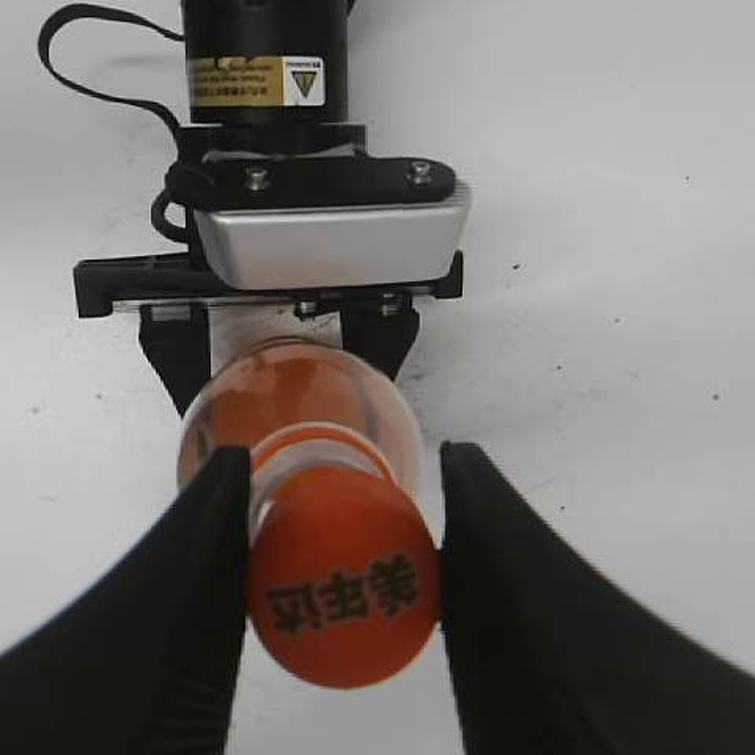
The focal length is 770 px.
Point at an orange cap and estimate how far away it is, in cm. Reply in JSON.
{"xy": [343, 574], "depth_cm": 10.1}
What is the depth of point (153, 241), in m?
0.348
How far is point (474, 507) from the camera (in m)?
0.096
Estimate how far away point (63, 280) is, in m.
0.345
